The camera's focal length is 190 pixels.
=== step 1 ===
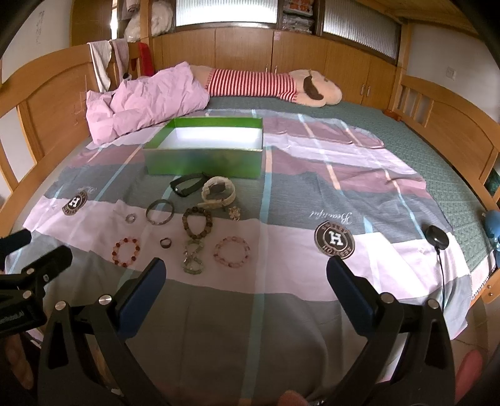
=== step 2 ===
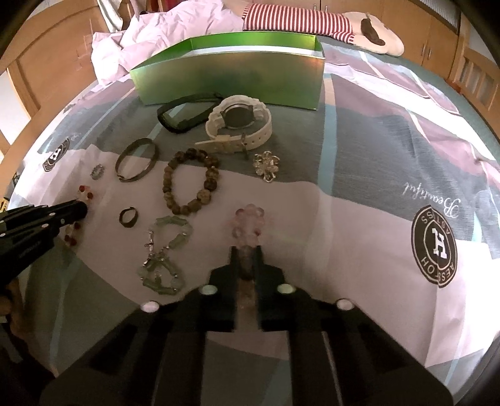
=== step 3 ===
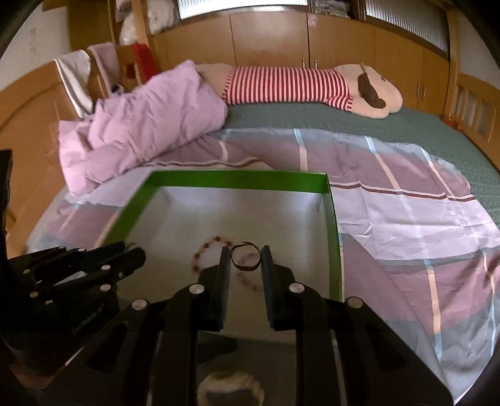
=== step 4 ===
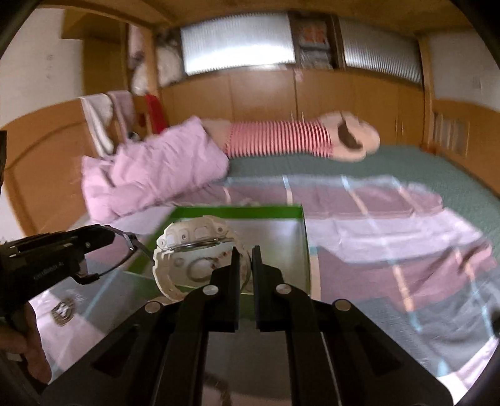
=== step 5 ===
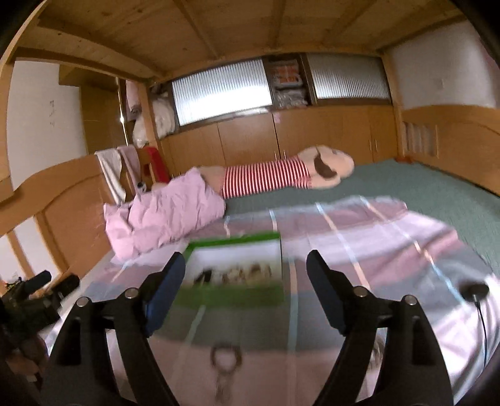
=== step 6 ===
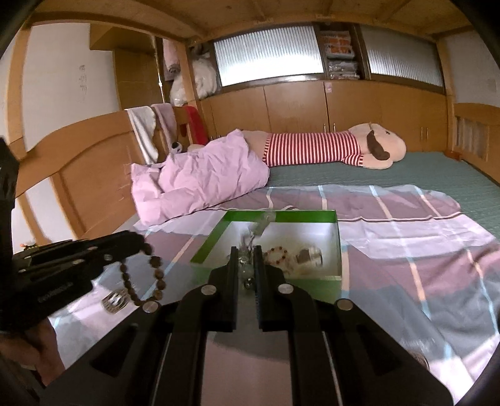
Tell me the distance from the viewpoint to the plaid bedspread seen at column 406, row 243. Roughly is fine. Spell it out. Thirteen inches.
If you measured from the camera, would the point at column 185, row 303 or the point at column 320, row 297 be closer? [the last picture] The point at column 185, row 303.
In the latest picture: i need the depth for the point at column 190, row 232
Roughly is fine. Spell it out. Twenty-three inches.
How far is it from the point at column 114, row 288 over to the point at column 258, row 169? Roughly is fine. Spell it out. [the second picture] Six inches.
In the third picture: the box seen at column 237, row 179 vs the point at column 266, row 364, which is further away The box seen at column 237, row 179.
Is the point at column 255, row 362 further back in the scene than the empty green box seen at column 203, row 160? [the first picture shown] No.
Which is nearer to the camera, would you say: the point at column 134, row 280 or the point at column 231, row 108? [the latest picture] The point at column 134, row 280.
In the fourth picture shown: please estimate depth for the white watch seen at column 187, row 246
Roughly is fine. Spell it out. Four inches.
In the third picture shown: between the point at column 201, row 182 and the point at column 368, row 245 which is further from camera The point at column 201, row 182.
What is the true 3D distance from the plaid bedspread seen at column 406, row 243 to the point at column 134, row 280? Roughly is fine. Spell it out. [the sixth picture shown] Twenty-seven inches.
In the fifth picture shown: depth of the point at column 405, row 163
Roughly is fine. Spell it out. Forty-two inches.
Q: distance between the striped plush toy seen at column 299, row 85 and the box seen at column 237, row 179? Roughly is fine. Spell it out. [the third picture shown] Twenty-five inches.
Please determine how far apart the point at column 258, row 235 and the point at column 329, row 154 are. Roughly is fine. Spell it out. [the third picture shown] Ten inches.
